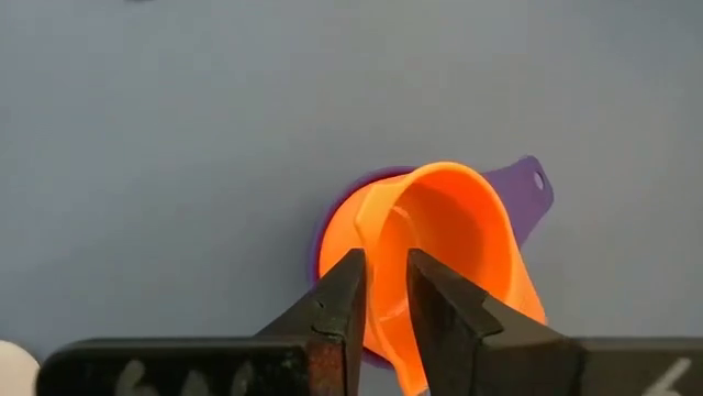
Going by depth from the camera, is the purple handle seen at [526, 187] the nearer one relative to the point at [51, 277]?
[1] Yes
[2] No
2
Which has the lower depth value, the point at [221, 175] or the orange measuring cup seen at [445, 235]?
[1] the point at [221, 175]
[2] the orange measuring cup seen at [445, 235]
2
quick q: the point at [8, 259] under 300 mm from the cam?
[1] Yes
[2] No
1
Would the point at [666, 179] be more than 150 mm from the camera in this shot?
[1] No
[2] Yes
2
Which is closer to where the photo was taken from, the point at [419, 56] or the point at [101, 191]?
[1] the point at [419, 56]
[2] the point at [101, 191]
2
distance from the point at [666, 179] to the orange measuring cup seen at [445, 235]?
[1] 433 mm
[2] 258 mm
2
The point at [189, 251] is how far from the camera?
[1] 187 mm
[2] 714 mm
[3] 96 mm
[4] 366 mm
1
